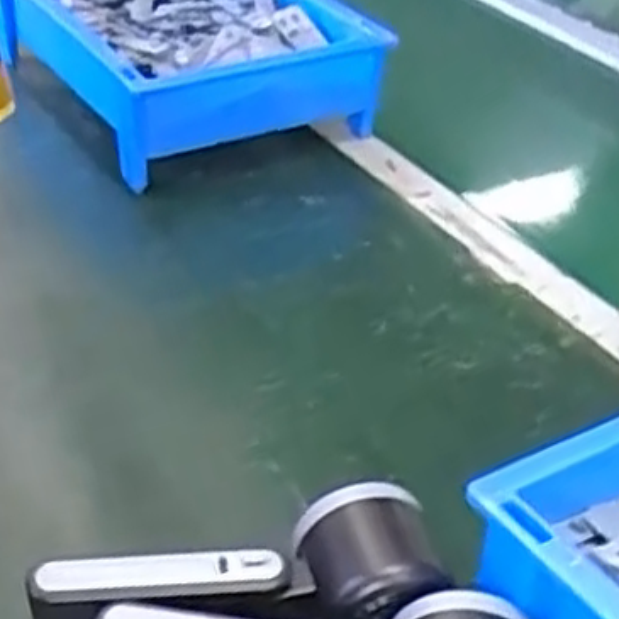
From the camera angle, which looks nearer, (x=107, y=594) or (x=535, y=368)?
(x=107, y=594)

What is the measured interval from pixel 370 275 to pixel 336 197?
4.14 inches

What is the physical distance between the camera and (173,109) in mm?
716

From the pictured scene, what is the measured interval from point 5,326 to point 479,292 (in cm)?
29.0

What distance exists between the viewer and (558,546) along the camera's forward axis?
38.6 centimetres

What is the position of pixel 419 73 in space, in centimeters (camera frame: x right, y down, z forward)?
(17.8, -38.4, 179.3)

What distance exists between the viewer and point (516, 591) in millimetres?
411

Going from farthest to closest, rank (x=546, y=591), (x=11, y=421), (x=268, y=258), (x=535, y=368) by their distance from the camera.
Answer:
1. (x=268, y=258)
2. (x=535, y=368)
3. (x=11, y=421)
4. (x=546, y=591)

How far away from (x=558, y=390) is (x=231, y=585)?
0.26 metres

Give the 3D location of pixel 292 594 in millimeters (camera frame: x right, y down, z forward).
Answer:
(-7, 113, 420)

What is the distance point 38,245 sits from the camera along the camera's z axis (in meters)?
0.69

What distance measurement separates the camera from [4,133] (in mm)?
823

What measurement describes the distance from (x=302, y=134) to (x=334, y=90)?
0.05 metres

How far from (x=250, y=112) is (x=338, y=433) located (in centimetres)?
29.3

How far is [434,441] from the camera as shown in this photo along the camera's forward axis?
556mm

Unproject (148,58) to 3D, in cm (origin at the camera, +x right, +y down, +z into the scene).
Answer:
(-11.9, -18.3, 79.0)

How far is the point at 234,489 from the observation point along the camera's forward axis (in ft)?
1.71

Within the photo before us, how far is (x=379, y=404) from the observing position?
56.4cm

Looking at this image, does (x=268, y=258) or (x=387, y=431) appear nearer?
(x=387, y=431)

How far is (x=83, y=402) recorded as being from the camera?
1.842 ft

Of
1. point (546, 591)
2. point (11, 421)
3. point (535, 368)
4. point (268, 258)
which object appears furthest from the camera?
point (268, 258)

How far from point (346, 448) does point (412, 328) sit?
0.382ft

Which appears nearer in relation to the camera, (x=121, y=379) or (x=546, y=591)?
(x=546, y=591)
